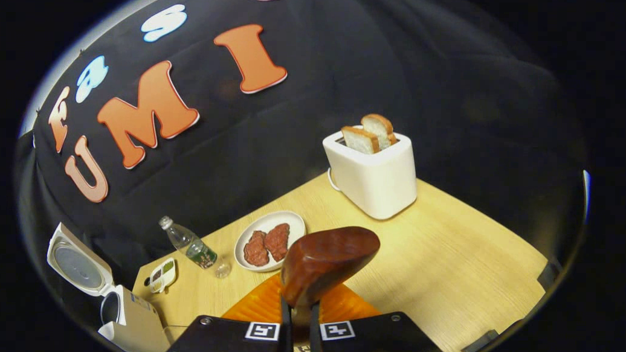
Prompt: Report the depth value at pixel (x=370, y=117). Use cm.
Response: The distance from the camera to pixel (x=370, y=117) is 37.8 cm.

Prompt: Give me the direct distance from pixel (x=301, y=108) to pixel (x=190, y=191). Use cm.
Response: The direct distance between pixel (x=301, y=108) and pixel (x=190, y=191) works out to 53.5 cm.

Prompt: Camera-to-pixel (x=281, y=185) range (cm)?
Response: Pixel (x=281, y=185) appears at a camera distance of 74.6 cm.

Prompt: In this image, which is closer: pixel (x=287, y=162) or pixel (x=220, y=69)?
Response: The nearer to the camera, of pixel (x=287, y=162) and pixel (x=220, y=69), is pixel (x=220, y=69).

